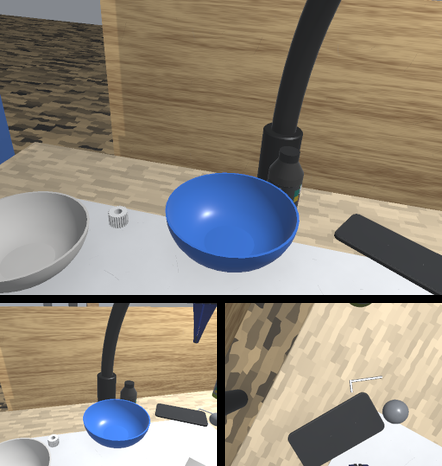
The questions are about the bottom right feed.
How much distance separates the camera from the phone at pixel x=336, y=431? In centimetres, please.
34.5 centimetres

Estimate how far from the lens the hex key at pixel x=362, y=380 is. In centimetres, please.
35.4 centimetres

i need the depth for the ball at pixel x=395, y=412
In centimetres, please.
32.6 centimetres

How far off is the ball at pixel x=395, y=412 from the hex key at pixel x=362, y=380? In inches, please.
2.9 inches

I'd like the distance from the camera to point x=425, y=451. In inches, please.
14.8 inches

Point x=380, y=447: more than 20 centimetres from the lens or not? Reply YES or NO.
YES

